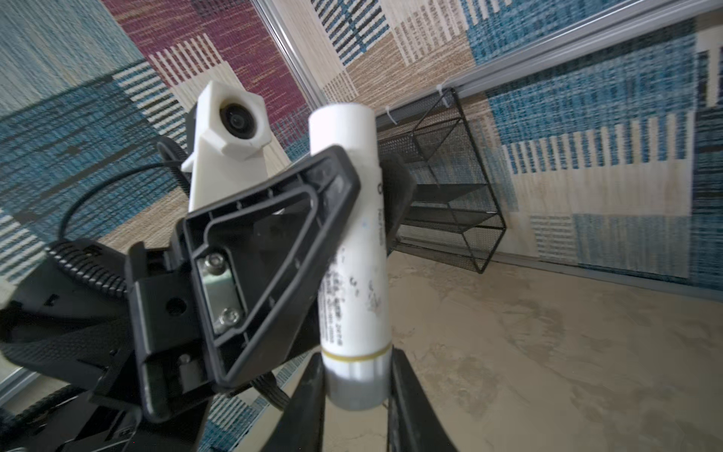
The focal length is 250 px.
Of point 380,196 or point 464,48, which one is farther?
point 464,48

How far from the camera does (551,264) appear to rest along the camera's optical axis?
20.52 inches

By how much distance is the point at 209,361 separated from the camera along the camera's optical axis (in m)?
0.091

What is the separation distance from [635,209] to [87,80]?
947mm

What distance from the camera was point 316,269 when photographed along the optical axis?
0.076 meters

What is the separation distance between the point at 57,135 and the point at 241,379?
2.100 feet

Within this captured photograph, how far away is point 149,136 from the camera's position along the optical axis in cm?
52.0

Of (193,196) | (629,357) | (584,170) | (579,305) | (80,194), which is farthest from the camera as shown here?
(80,194)

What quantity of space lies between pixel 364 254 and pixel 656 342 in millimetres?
510

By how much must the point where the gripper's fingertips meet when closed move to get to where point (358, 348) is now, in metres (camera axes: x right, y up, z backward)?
(0.001, 0.015, 0.017)

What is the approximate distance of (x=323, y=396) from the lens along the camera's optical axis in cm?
8.1

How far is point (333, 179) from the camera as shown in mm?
71

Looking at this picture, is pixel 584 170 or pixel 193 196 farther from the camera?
pixel 584 170

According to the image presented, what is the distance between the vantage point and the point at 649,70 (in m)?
0.296

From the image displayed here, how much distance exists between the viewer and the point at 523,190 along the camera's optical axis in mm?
488

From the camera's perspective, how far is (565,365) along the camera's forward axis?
0.382 m

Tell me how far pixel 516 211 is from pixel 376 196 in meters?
0.548

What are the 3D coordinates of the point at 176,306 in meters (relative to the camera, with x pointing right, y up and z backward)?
(-0.071, -0.031, -0.099)

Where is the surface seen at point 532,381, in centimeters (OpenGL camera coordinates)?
(26.7, -22.6, -38.7)

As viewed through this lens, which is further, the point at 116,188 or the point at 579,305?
the point at 116,188

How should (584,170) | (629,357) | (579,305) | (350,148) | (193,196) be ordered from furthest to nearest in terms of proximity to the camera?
(579,305) > (584,170) > (629,357) > (193,196) > (350,148)

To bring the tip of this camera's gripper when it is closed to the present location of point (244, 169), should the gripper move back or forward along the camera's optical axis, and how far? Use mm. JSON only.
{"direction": "forward", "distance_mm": 57}

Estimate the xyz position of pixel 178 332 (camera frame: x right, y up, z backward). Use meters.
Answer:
(-0.066, -0.038, -0.093)

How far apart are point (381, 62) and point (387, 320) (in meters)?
0.548

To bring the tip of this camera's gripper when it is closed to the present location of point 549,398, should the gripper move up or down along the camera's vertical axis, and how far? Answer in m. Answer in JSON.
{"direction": "down", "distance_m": 0.184}

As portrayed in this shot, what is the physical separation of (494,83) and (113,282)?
44.8 centimetres

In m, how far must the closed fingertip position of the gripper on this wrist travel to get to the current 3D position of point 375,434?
0.463
